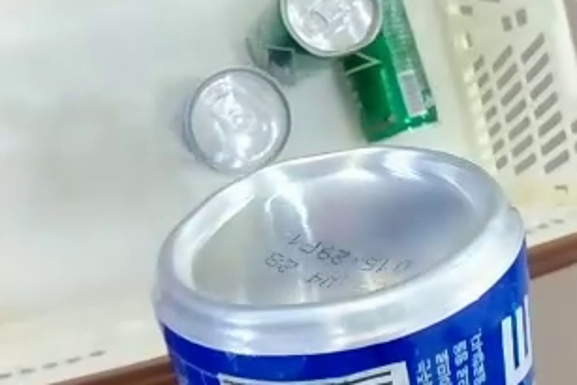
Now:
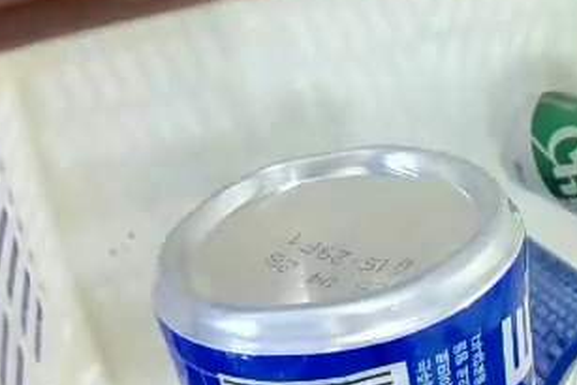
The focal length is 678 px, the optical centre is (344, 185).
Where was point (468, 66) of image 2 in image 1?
out of view
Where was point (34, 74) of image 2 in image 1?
out of view
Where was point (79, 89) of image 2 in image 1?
out of view
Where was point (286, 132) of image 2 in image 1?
[83, 37]
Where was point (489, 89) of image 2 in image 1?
[226, 13]
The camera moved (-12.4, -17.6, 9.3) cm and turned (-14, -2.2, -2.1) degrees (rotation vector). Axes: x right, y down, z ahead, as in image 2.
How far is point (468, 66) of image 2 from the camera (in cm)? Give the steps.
In image 1: out of view, so can't triangulate
Estimated depth ~ 30.2 cm
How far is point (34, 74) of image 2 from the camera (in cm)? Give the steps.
In image 1: out of view, so can't triangulate
Estimated depth ~ 25.2 cm
